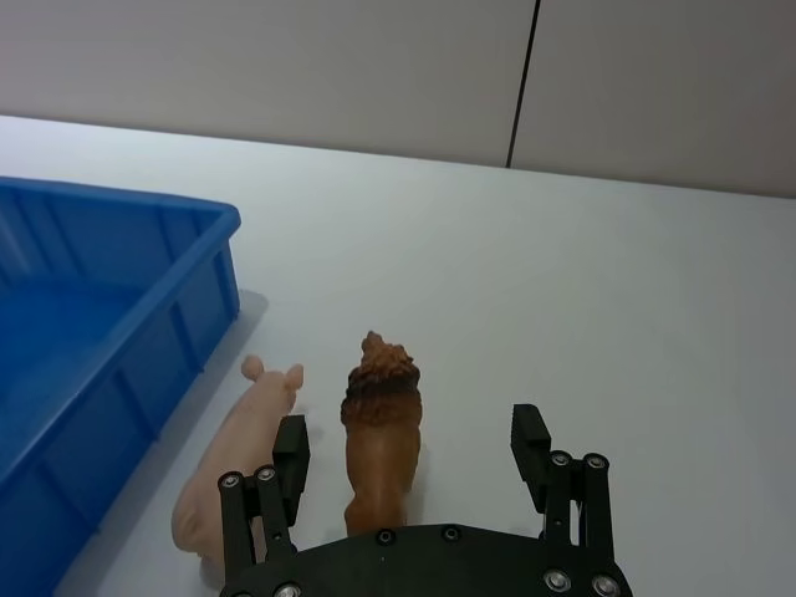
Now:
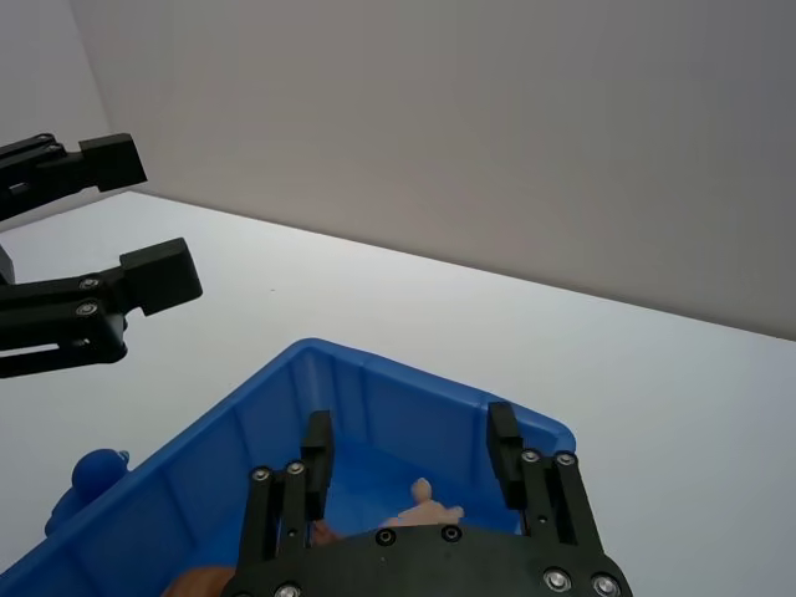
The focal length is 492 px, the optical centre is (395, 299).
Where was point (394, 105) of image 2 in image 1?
out of view
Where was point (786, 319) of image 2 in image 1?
[461, 148]
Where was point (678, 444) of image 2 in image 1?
[366, 240]
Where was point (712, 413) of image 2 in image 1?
[396, 216]
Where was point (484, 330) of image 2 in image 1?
[212, 183]
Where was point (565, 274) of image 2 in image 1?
[292, 132]
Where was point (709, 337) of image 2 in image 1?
[406, 168]
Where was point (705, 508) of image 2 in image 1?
[378, 274]
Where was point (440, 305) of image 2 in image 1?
[170, 168]
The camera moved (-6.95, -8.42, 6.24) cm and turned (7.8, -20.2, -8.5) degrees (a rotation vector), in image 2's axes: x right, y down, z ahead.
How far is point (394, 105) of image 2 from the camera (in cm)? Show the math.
In image 1: out of view, so can't triangulate
Depth ≈ 51.4 cm
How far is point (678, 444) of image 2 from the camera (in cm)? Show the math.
In image 1: (366, 240)
Lens distortion: small
Without the rotation = (366, 240) rotated by (-7.8, 20.2, 8.5) degrees = (547, 316)
Shift in x = 547 - 678 = -131 px
Pixels from centre = 547 - 395 = 152 px
Depth = (focal length · move right - pixels from centre · move ahead) / shift = (492 · (-6.95) - 152 · 6.24) / (-131) = (-3419.4 - 948.48) / (-131) = -4367.88 / (-131) = 33.3 cm
